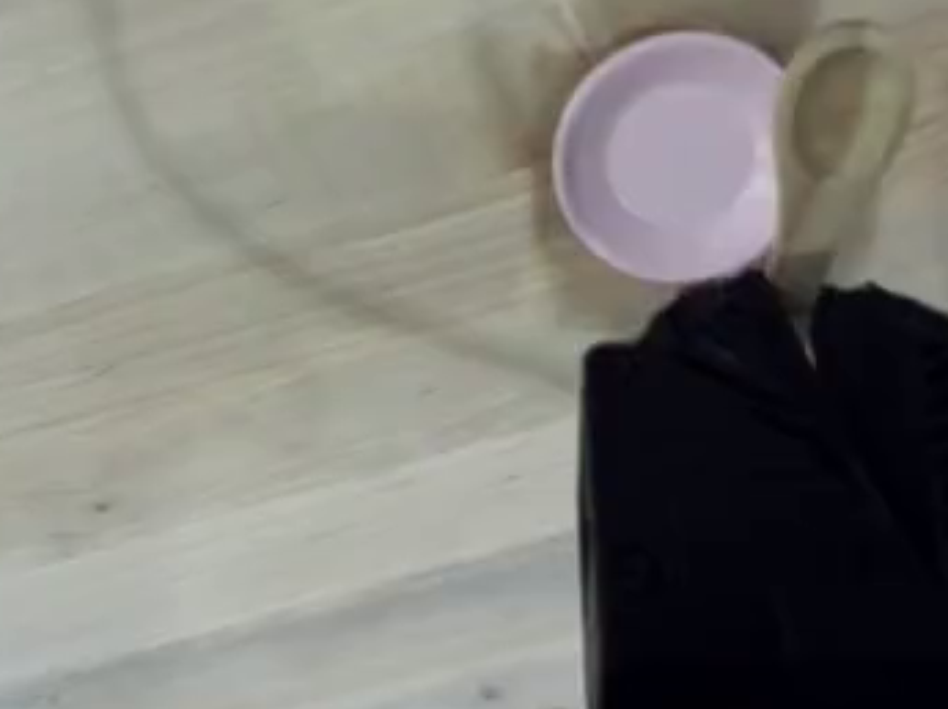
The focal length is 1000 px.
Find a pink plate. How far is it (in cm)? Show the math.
Position in the image: (669, 116)
Edges: (663, 281), (668, 34)
Apparent size = √((668 - 663)² + (281 - 34)²) = 247 px
Actual size ≈ 7.7 cm
Distance = focal length × actual size / apparent size = 1000 × 7.7 / 247 = 31.2 cm
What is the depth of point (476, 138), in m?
0.308
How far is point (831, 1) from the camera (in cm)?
29.7
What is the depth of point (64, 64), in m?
0.296
